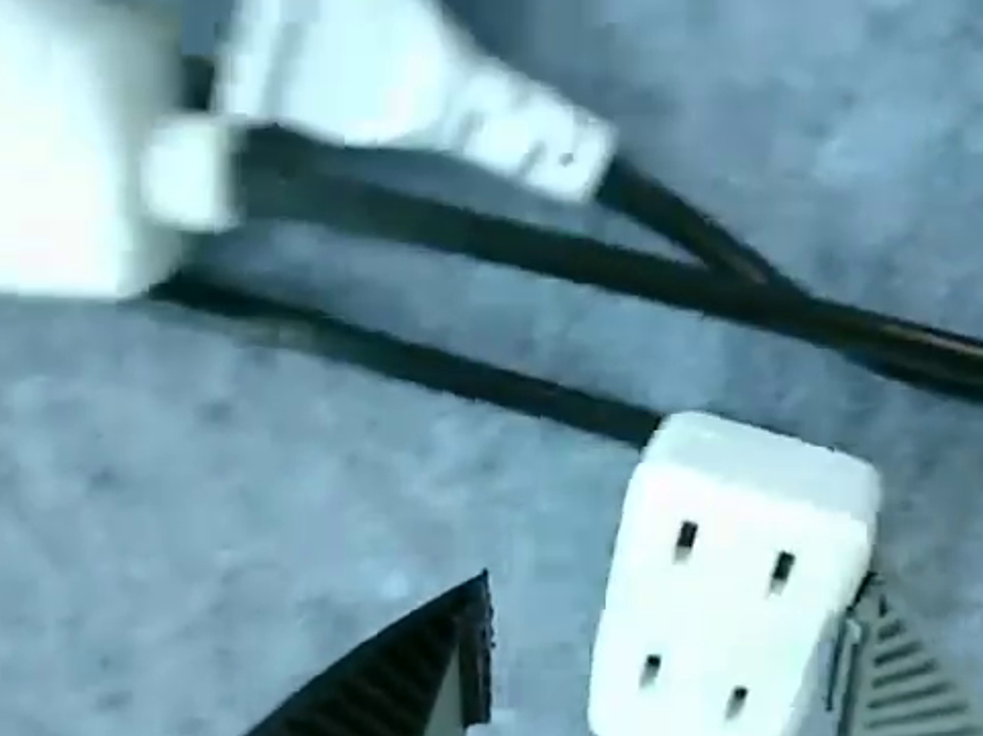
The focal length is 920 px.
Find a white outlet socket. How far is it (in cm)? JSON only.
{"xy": [735, 604], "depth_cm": 11.5}
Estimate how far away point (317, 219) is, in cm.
9.8
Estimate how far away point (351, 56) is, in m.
0.091
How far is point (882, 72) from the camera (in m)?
0.104
